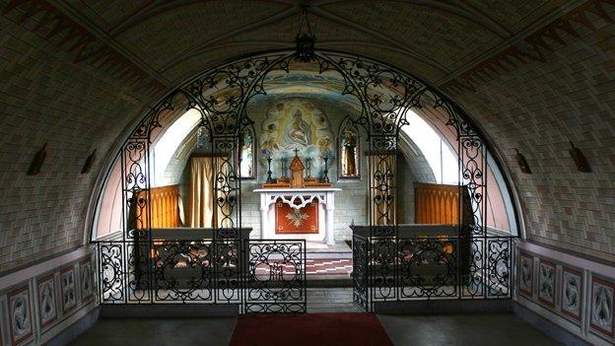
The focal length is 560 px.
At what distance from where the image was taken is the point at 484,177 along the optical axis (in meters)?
8.27

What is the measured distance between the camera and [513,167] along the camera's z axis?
722cm

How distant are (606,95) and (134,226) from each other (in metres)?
7.54

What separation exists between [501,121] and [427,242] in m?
2.10

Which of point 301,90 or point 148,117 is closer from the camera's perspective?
point 148,117

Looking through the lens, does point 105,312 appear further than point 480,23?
Yes

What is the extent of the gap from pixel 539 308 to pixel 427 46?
3520mm

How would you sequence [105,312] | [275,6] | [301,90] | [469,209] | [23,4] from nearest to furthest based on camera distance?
1. [23,4]
2. [275,6]
3. [105,312]
4. [469,209]
5. [301,90]

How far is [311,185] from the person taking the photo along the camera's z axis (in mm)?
13977

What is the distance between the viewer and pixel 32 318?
5.81m

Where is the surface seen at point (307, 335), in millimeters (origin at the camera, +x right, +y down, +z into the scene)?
(6, 1984, 6875)

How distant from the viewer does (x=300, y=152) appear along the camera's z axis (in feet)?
49.3

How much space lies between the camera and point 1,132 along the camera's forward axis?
14.8 ft

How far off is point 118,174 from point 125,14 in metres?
3.92

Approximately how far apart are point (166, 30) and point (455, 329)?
4.91 meters

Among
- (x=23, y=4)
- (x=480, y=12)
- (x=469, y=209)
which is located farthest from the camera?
(x=469, y=209)

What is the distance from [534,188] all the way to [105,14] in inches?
205

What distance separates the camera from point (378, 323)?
730 cm

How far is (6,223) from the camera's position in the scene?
17.2ft

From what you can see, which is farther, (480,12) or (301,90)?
(301,90)

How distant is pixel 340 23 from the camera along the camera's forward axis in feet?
20.2

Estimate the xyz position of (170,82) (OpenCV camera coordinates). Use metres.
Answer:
(-1.76, -1.16, 7.20)

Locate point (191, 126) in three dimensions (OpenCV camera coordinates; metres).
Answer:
(-2.63, -1.05, 12.81)
